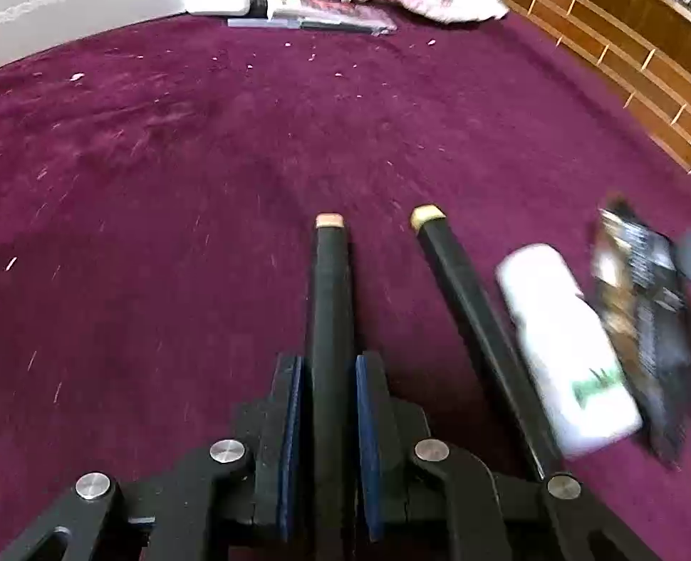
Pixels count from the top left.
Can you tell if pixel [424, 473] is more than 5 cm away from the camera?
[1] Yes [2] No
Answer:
[1] Yes
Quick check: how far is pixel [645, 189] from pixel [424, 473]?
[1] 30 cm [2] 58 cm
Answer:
[1] 30 cm
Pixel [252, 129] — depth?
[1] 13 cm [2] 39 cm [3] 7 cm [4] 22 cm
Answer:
[4] 22 cm
